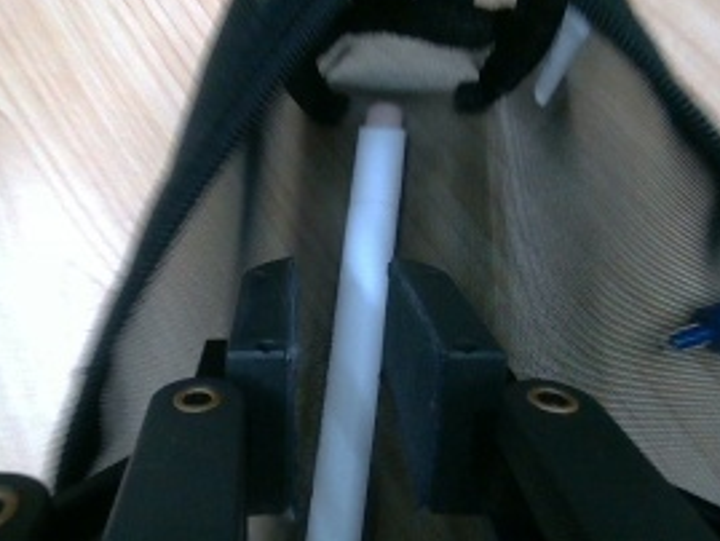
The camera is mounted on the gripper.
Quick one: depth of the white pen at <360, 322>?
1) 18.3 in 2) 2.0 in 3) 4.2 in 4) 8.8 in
3)
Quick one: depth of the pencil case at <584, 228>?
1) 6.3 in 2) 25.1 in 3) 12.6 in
1)
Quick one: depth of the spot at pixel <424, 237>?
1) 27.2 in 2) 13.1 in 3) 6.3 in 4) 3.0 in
3)
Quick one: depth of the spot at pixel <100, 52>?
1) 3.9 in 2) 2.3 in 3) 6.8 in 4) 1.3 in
3)
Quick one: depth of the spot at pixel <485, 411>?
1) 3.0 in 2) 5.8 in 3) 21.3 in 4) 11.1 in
1)
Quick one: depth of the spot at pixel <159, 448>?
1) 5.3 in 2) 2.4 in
2)
